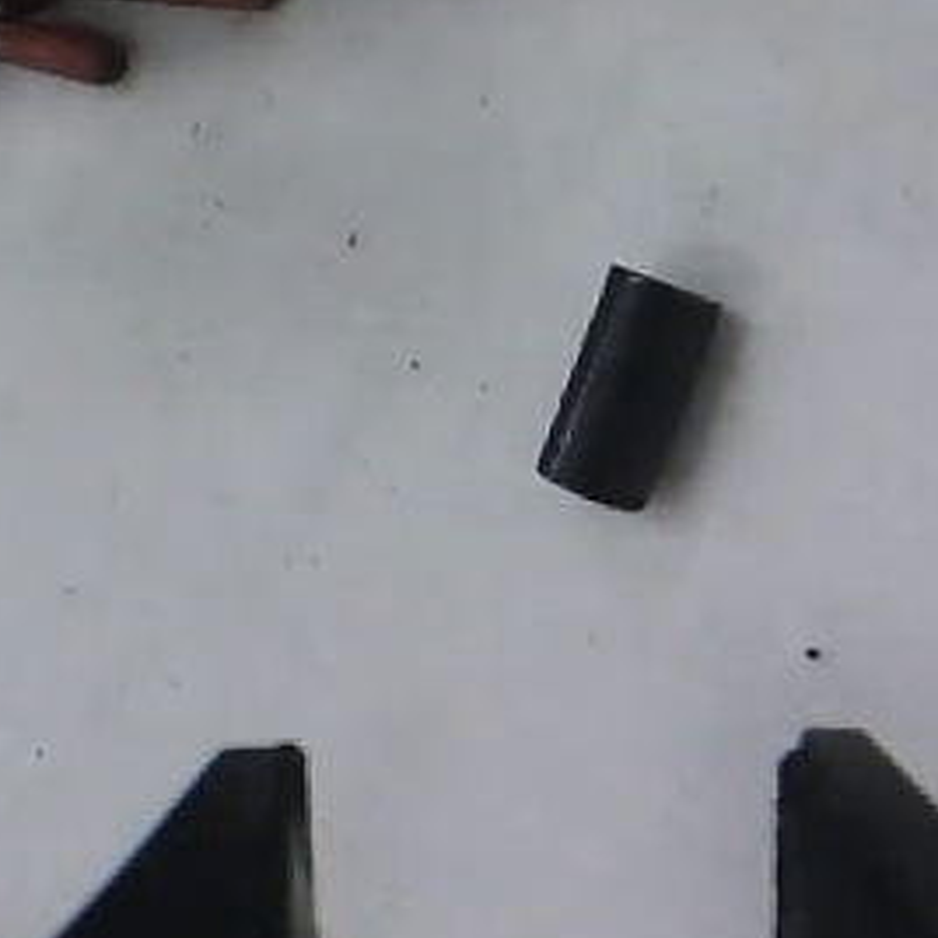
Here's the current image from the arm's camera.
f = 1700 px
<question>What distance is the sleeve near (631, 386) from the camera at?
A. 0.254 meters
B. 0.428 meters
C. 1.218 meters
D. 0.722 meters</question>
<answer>A.</answer>
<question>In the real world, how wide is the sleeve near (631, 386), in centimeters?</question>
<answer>1.9 centimeters</answer>
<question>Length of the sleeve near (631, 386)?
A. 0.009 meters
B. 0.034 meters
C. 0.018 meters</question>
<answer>B.</answer>
